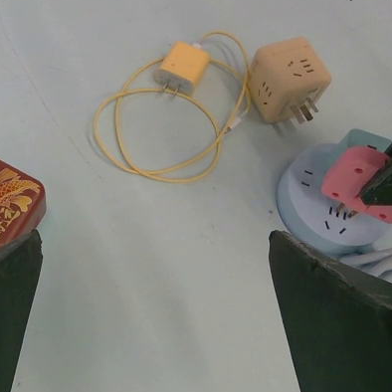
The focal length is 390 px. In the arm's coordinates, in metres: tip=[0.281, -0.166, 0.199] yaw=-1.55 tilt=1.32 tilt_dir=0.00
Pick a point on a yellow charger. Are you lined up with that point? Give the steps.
Yellow charger: at (184, 65)
Where the gripper would land if lowered vertically: (141, 314)
Offset right in the image ≈ 0.040 m
Offset up in the image ≈ 0.238 m
Image right, in the arm's axes = (cos(yaw), sin(yaw)) = (cos(-1.55), sin(-1.55)) = (0.021, -1.000)
Image up, in the arm's axes = (-sin(yaw), cos(yaw)) = (1.000, 0.021)
Move = offset right · image right + offset up · image up = 0.040 · (0.021, -1.000) + 0.238 · (1.000, 0.021) = (0.239, -0.035) m
Target = tip + move = (0.281, -0.166) + (0.239, -0.035) = (0.520, -0.201) m
Distance to move = √(0.239² + (-0.035)²) = 0.242 m
Lined up (within 0.02 m)? 0.242 ≥ 0.02, so no
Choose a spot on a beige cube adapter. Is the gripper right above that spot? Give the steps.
Beige cube adapter: at (289, 83)
Where the gripper would land if lowered vertically: (141, 314)
Offset right in the image ≈ 0.132 m
Offset up in the image ≈ 0.194 m
Image right, in the arm's axes = (cos(yaw), sin(yaw)) = (cos(-1.55), sin(-1.55)) = (0.021, -1.000)
Image up, in the arm's axes = (-sin(yaw), cos(yaw)) = (1.000, 0.021)
Move = offset right · image right + offset up · image up = 0.132 · (0.021, -1.000) + 0.194 · (1.000, 0.021) = (0.197, -0.128) m
Target = tip + move = (0.281, -0.166) + (0.197, -0.128) = (0.478, -0.294) m
Distance to move = √(0.197² + (-0.128)²) = 0.235 m
Lined up (within 0.02 m)? 0.235 ≥ 0.02, so no
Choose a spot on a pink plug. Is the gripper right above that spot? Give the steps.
Pink plug: at (356, 185)
Where the gripper would land if lowered vertically: (141, 314)
Offset right in the image ≈ 0.159 m
Offset up in the image ≈ 0.082 m
Image right, in the arm's axes = (cos(yaw), sin(yaw)) = (cos(-1.55), sin(-1.55)) = (0.021, -1.000)
Image up, in the arm's axes = (-sin(yaw), cos(yaw)) = (1.000, 0.021)
Move = offset right · image right + offset up · image up = 0.159 · (0.021, -1.000) + 0.082 · (1.000, 0.021) = (0.085, -0.157) m
Target = tip + move = (0.281, -0.166) + (0.085, -0.157) = (0.366, -0.323) m
Distance to move = √(0.085² + (-0.157)²) = 0.179 m
Lined up (within 0.02 m)? 0.179 ≥ 0.02, so no
